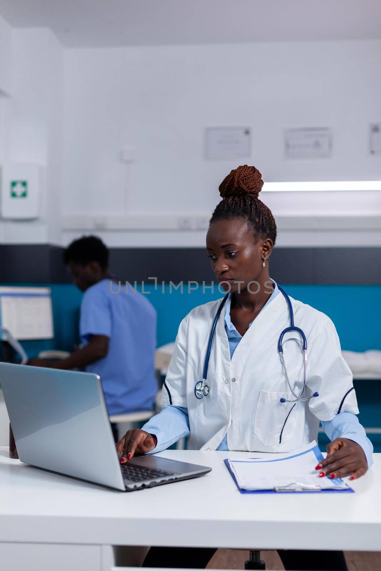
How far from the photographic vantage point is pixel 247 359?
1316 millimetres

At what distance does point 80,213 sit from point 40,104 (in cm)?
69

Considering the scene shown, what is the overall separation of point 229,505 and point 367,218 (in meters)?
2.72

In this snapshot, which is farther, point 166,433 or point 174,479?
point 166,433

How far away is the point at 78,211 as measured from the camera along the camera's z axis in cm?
355

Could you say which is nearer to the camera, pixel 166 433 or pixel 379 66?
pixel 166 433

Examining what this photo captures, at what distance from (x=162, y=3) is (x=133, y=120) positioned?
741 mm

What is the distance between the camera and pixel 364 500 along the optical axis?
0.87 m

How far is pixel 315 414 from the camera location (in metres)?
1.25

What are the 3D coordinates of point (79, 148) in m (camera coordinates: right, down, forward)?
(-0.71, -0.88, 3.57)

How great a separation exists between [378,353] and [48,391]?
8.23 feet

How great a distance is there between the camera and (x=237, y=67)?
345 centimetres

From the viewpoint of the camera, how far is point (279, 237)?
3.38 meters

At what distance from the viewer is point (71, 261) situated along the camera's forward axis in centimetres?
288

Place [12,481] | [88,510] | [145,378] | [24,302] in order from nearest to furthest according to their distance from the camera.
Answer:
[88,510] → [12,481] → [145,378] → [24,302]

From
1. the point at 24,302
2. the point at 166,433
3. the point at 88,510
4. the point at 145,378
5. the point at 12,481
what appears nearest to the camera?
the point at 88,510

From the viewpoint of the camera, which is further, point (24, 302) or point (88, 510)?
point (24, 302)

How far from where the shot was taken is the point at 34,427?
38.9 inches

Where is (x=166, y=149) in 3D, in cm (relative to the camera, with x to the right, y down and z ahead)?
(-15, -85, 348)

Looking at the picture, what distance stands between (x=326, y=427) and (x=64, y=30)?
3.00 meters

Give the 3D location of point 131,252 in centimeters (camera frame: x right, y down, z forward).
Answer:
(-36, -21, 345)

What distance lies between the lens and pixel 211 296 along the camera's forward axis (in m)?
3.37

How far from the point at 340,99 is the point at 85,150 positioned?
1609mm
